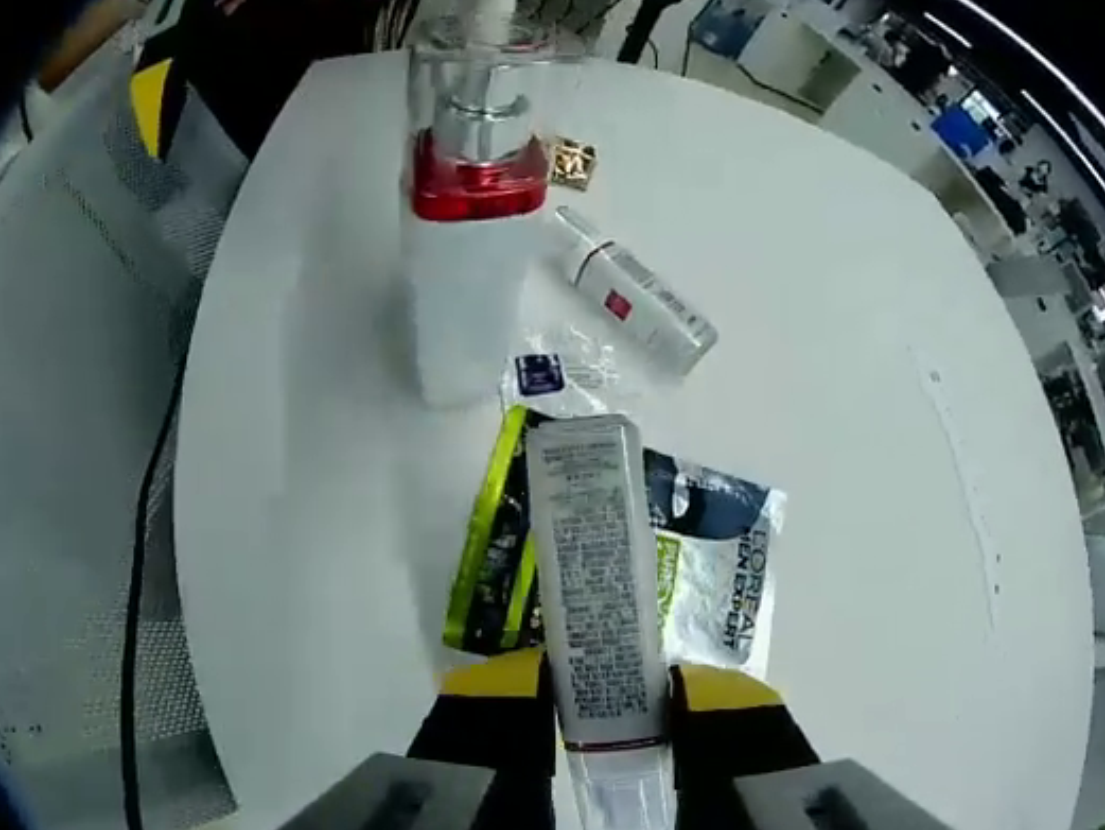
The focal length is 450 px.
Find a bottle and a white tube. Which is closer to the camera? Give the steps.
Bottle: pixel (597, 264), depth ~ 22.7 cm
White tube: pixel (588, 493), depth ~ 10.4 cm
Compare the depths: 10.4 < 22.7
Closer: white tube
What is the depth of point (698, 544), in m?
0.217
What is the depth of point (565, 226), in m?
0.233
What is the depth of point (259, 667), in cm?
13.4
